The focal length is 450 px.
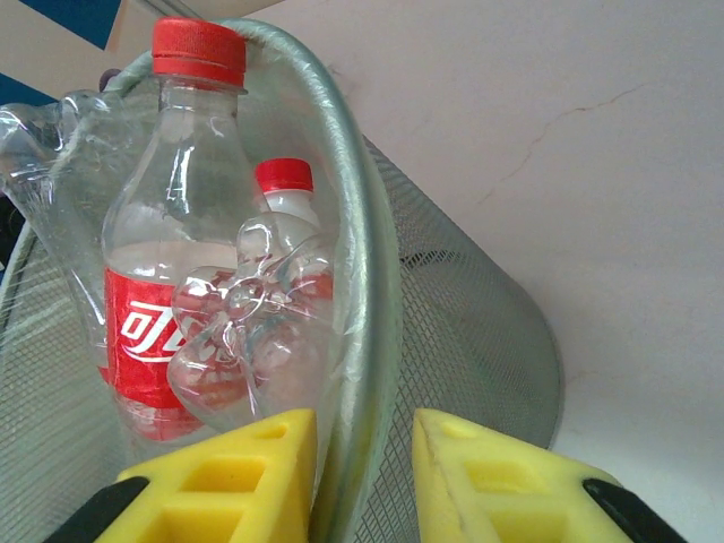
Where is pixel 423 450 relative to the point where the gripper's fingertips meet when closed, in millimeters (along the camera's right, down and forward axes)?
(10, -1, -14)

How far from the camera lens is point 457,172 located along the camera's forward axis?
0.414 metres

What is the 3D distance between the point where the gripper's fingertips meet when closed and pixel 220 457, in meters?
0.033

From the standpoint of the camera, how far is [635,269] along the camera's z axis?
0.309 m

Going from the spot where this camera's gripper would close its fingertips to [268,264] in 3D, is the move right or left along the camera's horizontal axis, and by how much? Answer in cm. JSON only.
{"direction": "left", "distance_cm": 3.2}

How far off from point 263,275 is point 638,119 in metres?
0.323

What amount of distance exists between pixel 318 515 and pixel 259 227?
9.6cm

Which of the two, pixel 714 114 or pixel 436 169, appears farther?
pixel 436 169

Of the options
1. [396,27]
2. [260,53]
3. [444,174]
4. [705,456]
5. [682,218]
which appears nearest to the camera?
[260,53]

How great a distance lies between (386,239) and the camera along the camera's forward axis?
100mm

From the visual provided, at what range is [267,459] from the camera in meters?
0.069

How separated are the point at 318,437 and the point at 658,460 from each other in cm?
28.1

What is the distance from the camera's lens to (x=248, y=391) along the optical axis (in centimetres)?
15.4

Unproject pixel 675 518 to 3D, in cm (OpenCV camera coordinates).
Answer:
(19.0, 14.9, 26.6)

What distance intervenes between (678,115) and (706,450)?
0.226 meters

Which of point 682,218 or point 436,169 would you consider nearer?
point 682,218

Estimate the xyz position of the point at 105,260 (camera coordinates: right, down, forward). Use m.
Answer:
(-0.090, -0.004, 0.157)

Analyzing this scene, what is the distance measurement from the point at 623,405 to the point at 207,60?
0.314 metres

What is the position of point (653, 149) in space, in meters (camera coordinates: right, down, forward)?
(0.213, -0.088, 0.320)

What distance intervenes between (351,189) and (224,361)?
0.081m

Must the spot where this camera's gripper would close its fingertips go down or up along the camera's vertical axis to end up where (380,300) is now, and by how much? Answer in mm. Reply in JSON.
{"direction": "up", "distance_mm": 28}

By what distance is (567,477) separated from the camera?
2.50 inches

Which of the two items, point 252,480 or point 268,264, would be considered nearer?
point 252,480

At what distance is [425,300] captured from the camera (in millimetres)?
164

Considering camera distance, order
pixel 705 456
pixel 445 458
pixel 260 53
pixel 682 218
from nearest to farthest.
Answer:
pixel 445 458 < pixel 260 53 < pixel 705 456 < pixel 682 218

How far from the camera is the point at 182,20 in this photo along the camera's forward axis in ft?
0.439

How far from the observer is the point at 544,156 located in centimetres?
36.8
